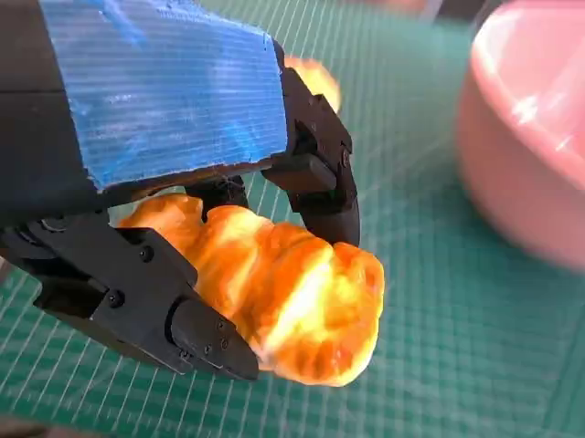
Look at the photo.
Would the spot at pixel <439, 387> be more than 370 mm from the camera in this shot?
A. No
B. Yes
A
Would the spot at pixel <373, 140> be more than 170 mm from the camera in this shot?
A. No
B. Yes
B
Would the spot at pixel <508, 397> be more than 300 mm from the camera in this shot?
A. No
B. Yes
A
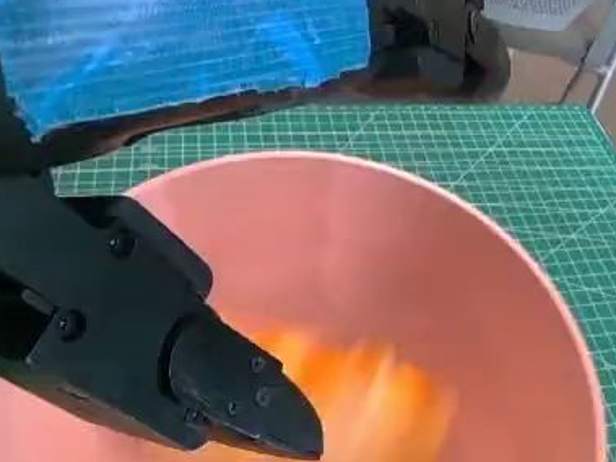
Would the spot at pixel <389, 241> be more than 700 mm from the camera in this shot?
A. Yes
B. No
B
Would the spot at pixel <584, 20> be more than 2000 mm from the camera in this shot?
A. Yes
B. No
B
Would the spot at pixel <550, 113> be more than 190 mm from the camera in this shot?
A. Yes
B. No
A
